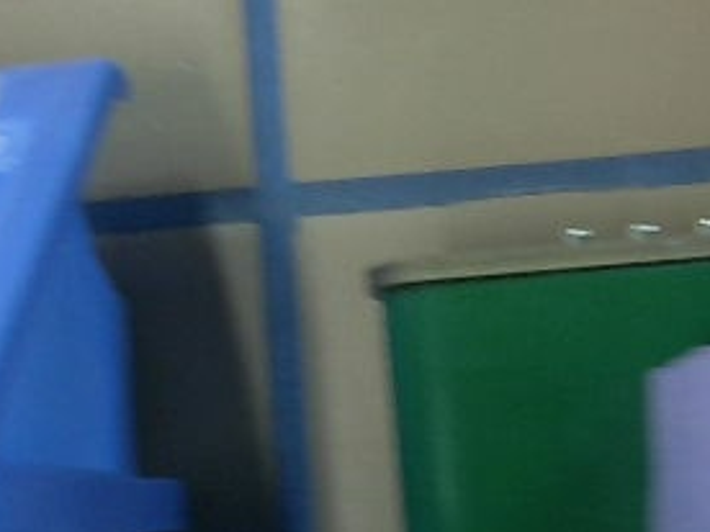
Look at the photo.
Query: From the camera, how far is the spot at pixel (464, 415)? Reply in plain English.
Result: It's roughly 24.2 centimetres from the lens.
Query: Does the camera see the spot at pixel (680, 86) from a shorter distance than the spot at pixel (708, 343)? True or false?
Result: False
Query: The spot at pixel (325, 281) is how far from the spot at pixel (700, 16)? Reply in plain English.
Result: Estimated: 12.5 centimetres.
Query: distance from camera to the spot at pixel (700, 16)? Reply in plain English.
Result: I'd say 32.6 centimetres.
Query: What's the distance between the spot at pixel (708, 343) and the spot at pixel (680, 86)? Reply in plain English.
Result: Estimated: 10.7 centimetres.
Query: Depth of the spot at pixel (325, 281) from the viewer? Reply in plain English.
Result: Around 32.3 centimetres.
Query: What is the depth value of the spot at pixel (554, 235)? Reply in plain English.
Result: Estimated at 31.9 centimetres.
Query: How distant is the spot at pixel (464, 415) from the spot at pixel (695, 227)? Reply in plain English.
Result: They're about 10.7 centimetres apart.
